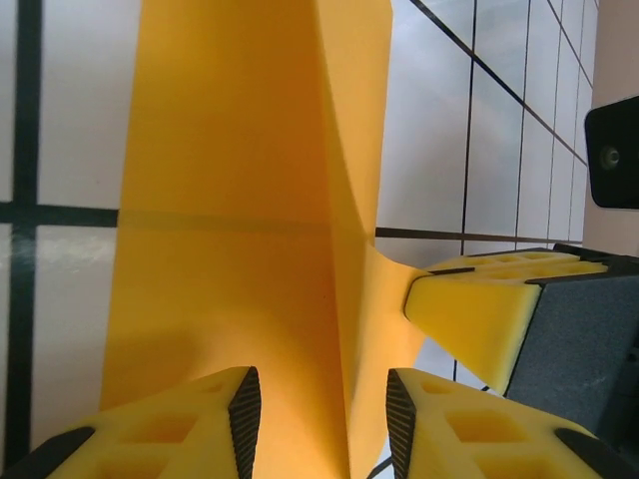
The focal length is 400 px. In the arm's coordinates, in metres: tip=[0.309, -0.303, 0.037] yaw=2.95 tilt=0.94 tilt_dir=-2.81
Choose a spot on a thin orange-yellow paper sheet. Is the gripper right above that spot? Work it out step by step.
Thin orange-yellow paper sheet: pixel (250, 263)
Spot straight below the gripper: (248, 359)
Offset right in the image ≈ 0.000 m
Offset up in the image ≈ 0.027 m
Image right, in the arm's axes = (cos(yaw), sin(yaw)) = (cos(2.95), sin(2.95)) = (-0.982, 0.190)
Image up, in the arm's axes = (-sin(yaw), cos(yaw)) = (-0.190, -0.982)
Move = offset right * image right + offset up * image up = 0.000 * (-0.982, 0.190) + 0.027 * (-0.190, -0.982) = (-0.005, -0.027) m
New position = tip + move = (0.309, -0.303) + (-0.005, -0.027) = (0.304, -0.330) m
Length of the move = sqrt((-0.005)^2 + (-0.027)^2) = 0.027 m
Lined up (within 0.02 m)? 0.027 >= 0.02, so no
